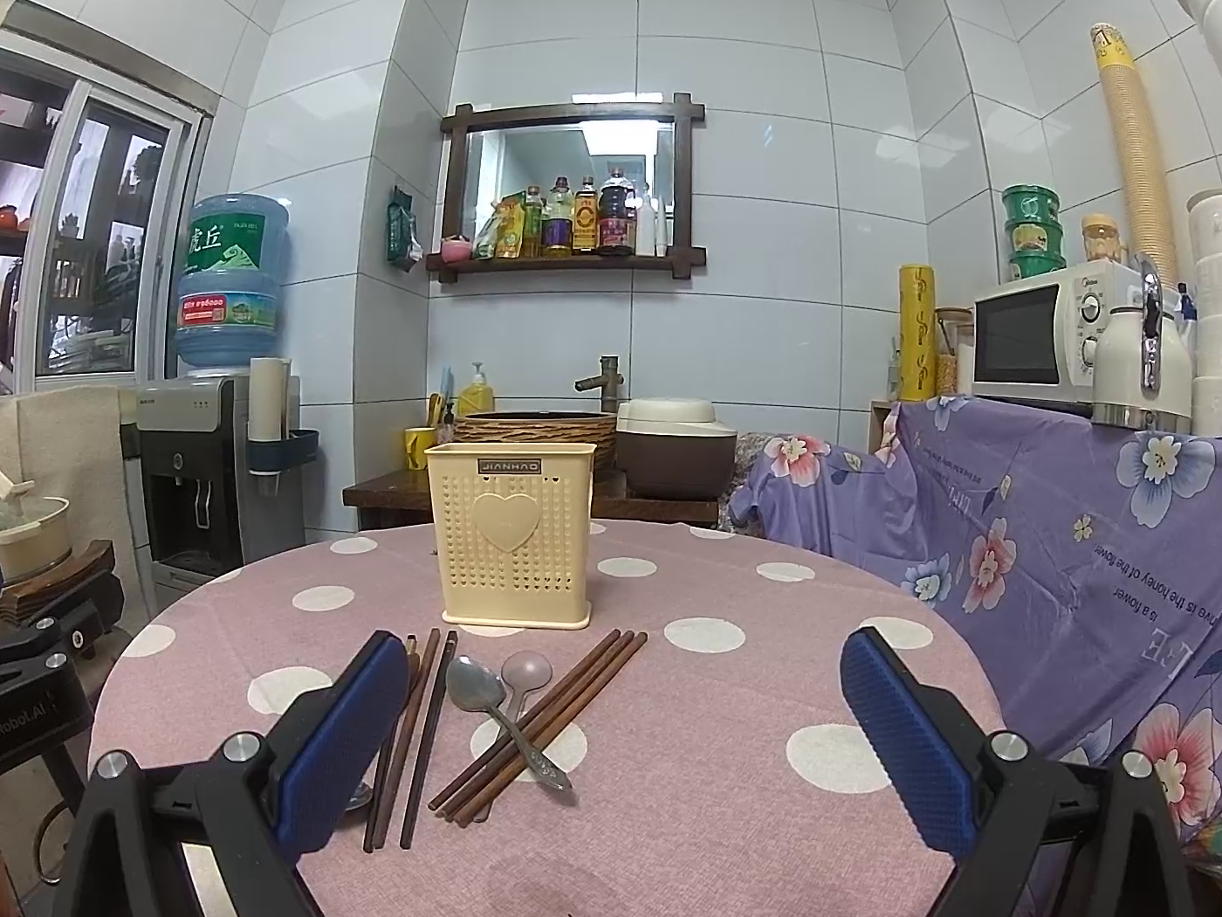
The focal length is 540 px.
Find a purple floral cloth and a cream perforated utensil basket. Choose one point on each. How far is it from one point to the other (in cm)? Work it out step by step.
Purple floral cloth: at (1053, 571), depth ~ 56.5 cm
Cream perforated utensil basket: at (510, 508), depth ~ 43.7 cm
Offset in the image plane ~ 70.3 cm
Depth offset = 56.5 - 43.7 = 12.8 cm
Total distance = sqrt(offset in the image plane**2 + depth offset**2) = sqrt(70.3**2 + 12.8**2) = 71.5 cm
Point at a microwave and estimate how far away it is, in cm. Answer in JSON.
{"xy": [1039, 327], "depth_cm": 76.4}
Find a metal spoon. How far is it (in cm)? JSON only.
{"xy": [476, 689], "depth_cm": 32.6}
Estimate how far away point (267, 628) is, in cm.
40.1
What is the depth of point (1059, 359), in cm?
70.0
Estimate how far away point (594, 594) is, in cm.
54.2
